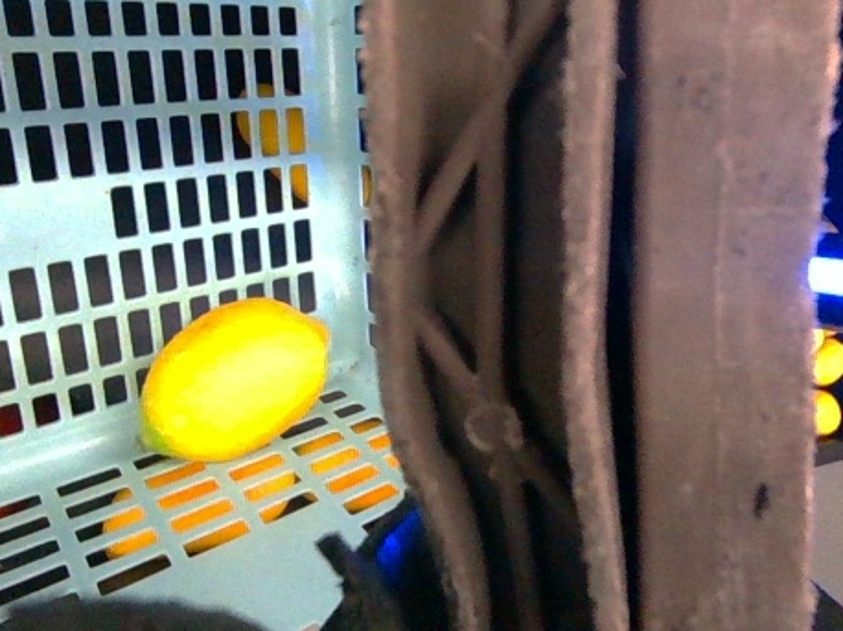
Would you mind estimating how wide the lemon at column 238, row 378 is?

~7.4 centimetres

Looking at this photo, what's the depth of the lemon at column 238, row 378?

~30.1 centimetres

